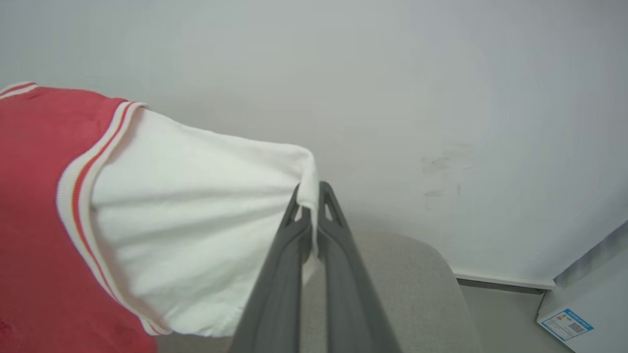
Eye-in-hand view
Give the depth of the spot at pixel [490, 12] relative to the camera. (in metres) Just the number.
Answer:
0.375
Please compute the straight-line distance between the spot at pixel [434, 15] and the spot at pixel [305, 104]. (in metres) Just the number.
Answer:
0.261
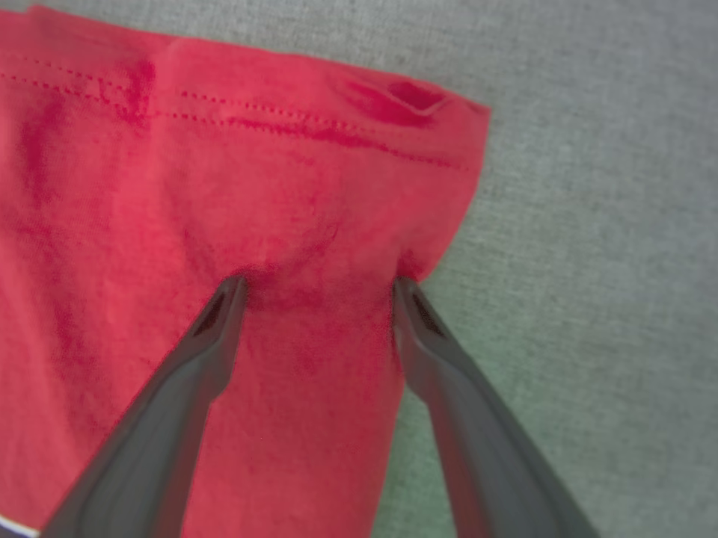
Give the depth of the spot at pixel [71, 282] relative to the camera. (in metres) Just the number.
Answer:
0.103
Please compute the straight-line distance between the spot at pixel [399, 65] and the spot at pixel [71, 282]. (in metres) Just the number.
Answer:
0.120
